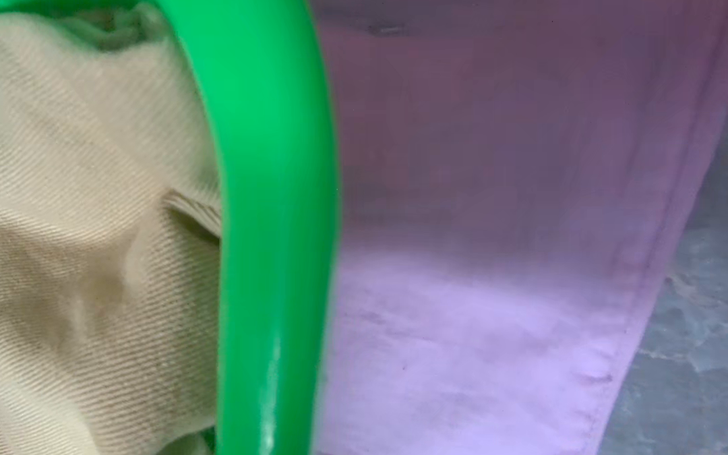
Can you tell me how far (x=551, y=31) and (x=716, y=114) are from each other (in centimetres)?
5.0

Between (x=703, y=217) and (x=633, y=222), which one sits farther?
(x=703, y=217)

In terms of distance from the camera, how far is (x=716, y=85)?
0.516 feet

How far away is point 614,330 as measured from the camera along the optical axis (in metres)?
0.16

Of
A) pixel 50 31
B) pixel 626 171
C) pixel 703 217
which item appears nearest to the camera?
pixel 50 31

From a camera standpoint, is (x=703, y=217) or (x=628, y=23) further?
(x=703, y=217)

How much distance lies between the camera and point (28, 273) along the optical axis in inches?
4.19

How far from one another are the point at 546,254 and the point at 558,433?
2.14 inches

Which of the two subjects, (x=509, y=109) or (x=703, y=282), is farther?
(x=703, y=282)

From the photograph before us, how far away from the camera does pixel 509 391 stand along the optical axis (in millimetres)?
159

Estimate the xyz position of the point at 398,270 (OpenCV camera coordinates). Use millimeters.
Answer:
(10, 14, 161)

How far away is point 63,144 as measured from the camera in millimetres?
100

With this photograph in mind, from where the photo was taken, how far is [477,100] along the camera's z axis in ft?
0.51

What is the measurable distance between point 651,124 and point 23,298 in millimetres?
178

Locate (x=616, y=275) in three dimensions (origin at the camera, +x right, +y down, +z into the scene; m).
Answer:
(0.070, 0.014, 0.154)

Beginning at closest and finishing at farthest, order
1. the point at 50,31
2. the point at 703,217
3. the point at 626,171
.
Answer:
the point at 50,31, the point at 626,171, the point at 703,217

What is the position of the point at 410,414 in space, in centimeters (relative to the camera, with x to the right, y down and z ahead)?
(1.5, 6.2, 16.3)

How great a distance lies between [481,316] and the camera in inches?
6.21

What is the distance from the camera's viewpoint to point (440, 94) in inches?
6.16

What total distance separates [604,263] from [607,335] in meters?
0.02

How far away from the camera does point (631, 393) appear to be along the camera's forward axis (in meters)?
0.18

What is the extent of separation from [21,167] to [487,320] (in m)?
0.14
